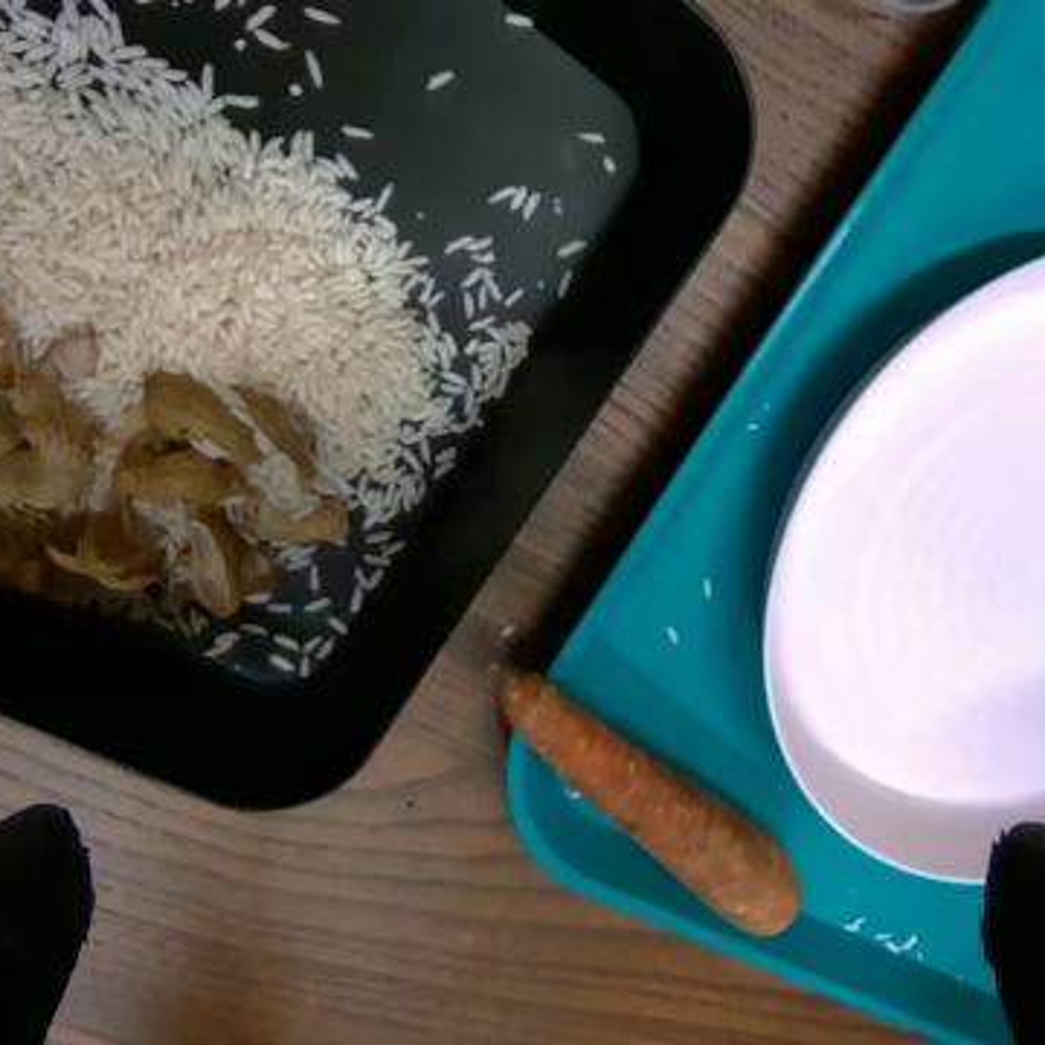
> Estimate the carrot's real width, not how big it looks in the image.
approx. 18 mm
